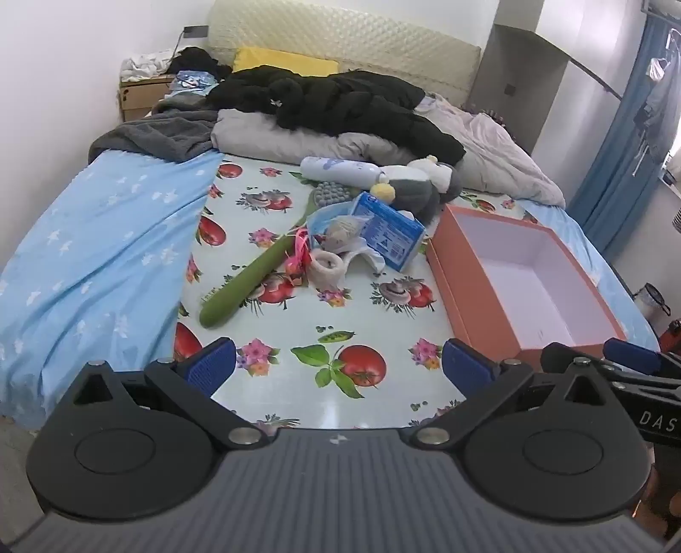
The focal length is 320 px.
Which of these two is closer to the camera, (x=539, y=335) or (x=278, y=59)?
(x=539, y=335)

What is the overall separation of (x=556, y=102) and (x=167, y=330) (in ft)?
7.878

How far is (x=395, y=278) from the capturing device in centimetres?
58.4

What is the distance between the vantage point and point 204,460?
0.049m

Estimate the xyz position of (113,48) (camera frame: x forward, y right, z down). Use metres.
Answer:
(1.091, -1.251, -1.209)

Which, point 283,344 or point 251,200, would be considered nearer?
point 283,344

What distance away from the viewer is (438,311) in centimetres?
53.7

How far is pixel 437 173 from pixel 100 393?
779 mm

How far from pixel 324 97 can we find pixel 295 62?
1087 millimetres

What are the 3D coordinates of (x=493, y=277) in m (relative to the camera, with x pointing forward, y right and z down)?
(0.637, 0.332, 0.024)

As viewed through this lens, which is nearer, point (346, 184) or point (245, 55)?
point (346, 184)

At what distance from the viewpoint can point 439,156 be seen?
2.710 ft

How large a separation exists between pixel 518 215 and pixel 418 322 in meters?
0.613

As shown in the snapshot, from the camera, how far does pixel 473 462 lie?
0.049m

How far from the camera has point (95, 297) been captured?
0.389 meters

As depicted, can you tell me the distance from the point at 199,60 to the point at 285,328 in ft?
6.087

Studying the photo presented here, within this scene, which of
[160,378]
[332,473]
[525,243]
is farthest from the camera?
[525,243]

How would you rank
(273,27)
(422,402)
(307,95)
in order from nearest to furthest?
(422,402) < (307,95) < (273,27)

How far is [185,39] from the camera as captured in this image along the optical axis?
1.530 meters

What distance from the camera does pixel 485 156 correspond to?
3.463 feet

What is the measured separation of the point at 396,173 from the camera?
0.679m

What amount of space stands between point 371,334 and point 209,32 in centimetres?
211.1

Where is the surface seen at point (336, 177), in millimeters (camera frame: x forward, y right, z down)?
(696, -8, -201)
